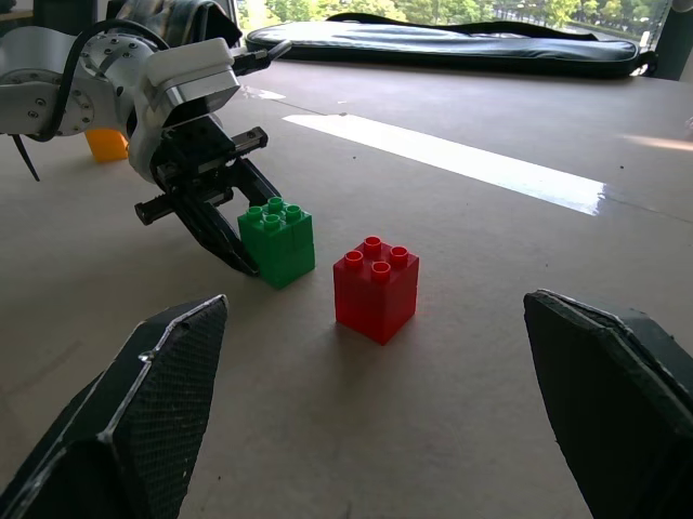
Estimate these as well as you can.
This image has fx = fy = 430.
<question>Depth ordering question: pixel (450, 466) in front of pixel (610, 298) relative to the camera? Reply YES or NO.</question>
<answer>YES</answer>
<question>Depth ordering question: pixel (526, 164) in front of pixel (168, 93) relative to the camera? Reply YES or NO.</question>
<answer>NO</answer>
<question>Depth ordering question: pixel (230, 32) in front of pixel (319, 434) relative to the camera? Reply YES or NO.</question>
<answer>NO</answer>
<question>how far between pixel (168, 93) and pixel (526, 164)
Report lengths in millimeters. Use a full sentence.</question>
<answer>The vector from pixel (168, 93) to pixel (526, 164) has a length of 285 millimeters.</answer>
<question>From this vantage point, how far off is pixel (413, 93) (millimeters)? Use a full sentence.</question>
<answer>Pixel (413, 93) lies at roughly 541 millimeters from the camera.</answer>
